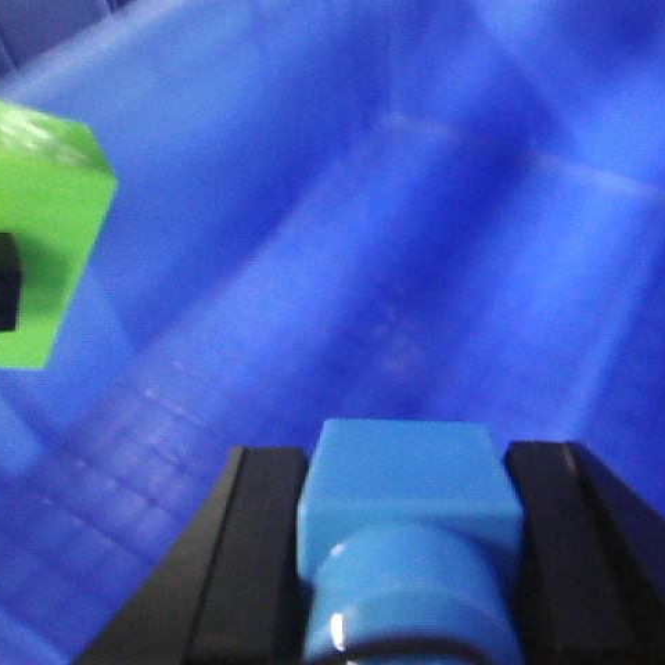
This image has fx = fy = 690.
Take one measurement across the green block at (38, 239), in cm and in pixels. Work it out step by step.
Physical span ≈ 7.6 cm
Edge pixels: (38, 112), (38, 367)
Span in the image = 367 − 112 = 255 px
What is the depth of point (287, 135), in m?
0.421
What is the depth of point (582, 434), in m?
0.351
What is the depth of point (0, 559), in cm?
32.0
